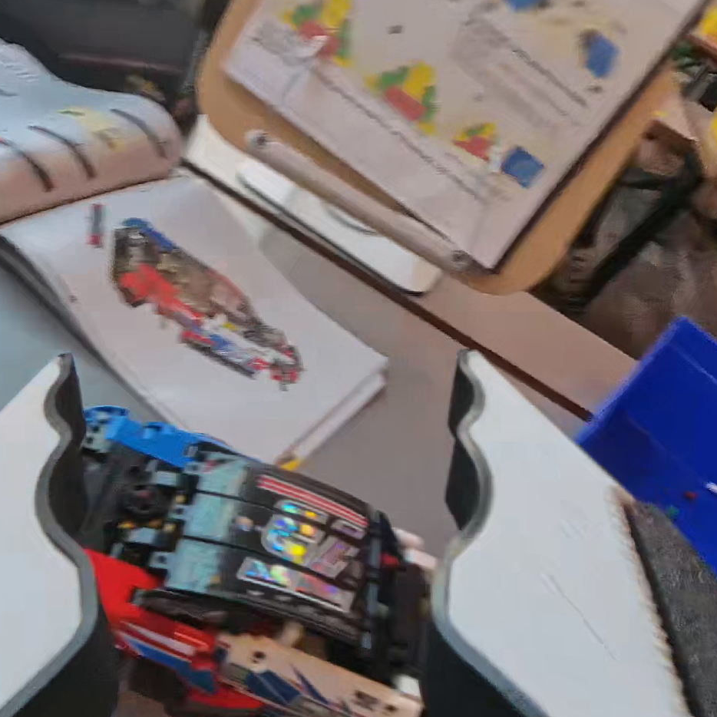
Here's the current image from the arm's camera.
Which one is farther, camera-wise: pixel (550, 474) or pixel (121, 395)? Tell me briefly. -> As for pixel (550, 474) and pixel (121, 395), the farther away is pixel (121, 395).
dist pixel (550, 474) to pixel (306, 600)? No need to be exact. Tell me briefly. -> The real-world distance between pixel (550, 474) and pixel (306, 600) is approximately 0.18 metres.
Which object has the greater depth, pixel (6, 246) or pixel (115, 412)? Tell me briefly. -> Of pixel (6, 246) and pixel (115, 412), the more remote from the camera is pixel (6, 246).
